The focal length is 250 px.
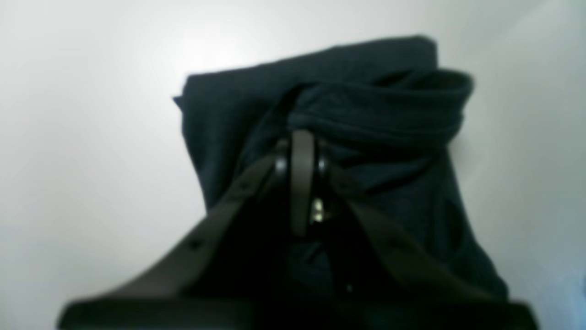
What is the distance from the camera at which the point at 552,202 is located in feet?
0.509

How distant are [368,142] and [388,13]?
3.68 inches

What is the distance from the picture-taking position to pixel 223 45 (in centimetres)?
15.5

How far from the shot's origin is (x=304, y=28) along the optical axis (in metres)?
0.156

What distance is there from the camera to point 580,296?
155mm

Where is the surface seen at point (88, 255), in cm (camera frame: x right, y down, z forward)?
(-12.9, 5.4, 15.1)

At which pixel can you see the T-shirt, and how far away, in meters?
(329, 114), 0.125 meters

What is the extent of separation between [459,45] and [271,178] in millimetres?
154

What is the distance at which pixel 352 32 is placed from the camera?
15.7cm

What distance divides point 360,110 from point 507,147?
4.24 inches

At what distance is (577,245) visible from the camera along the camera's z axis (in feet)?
0.508

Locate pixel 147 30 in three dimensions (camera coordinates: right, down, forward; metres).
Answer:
(-0.095, -0.086, 0.155)

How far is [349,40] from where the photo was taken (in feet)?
0.514

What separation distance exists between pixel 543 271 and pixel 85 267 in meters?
0.285

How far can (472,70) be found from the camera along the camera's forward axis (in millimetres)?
158
